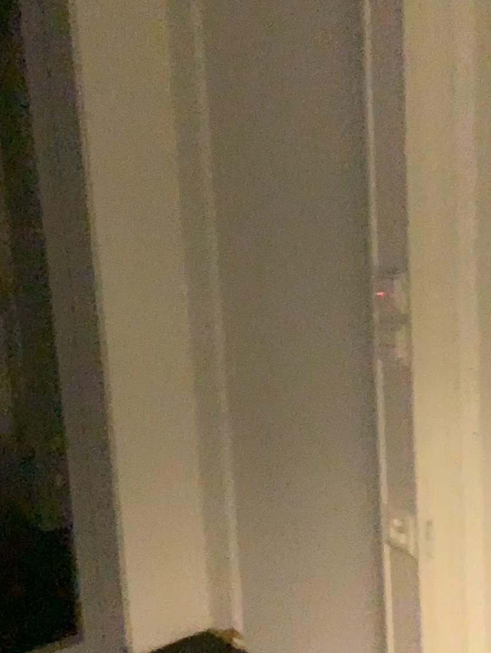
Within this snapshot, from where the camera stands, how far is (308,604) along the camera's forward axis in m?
2.45

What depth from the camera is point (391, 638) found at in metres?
1.96

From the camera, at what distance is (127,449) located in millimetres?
2660

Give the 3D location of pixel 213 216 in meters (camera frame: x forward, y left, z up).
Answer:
(2.52, 0.09, 0.30)

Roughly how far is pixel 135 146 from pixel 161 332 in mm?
530

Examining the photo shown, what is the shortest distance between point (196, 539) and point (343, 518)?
2.29 feet

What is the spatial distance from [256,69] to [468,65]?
746 mm

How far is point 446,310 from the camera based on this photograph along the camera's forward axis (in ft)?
5.68

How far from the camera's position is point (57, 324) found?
8.49 feet

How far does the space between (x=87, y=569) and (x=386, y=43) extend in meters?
1.70

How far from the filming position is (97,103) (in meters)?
2.43

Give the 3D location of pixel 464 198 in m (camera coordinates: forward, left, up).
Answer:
(1.68, -0.40, 0.23)

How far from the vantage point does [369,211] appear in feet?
6.11

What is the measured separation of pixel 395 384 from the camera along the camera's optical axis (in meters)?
1.81

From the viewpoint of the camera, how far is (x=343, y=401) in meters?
2.16

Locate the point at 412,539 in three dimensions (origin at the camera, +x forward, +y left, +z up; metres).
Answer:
(1.85, -0.33, -0.43)

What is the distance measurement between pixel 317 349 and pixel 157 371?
62 centimetres
